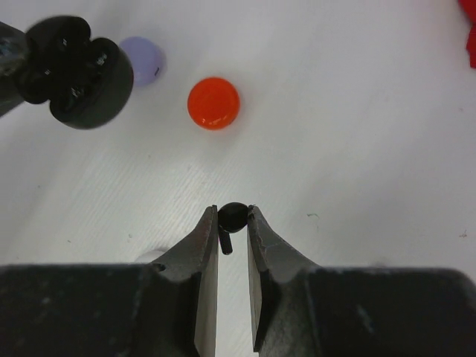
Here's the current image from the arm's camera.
The width across the orange-red disc works out to 0.047 metres.
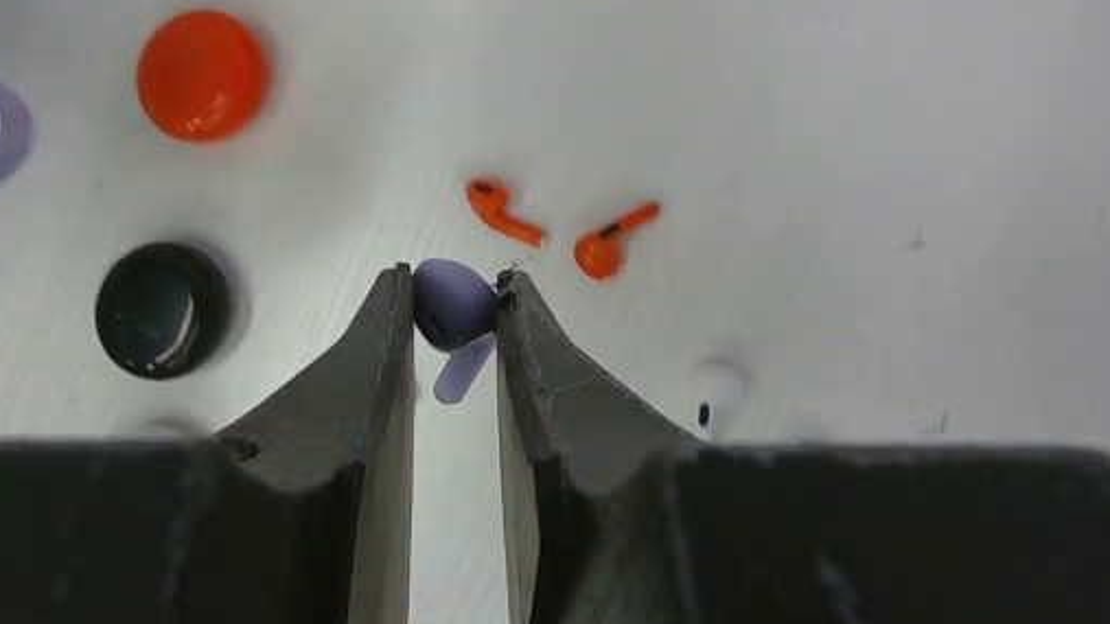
The width across the black disc works out to 0.048 metres.
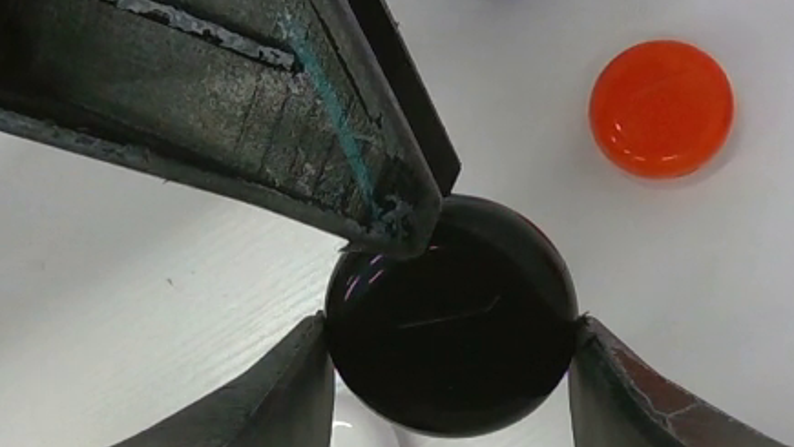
The width across the red disc works out to 0.047 metres.
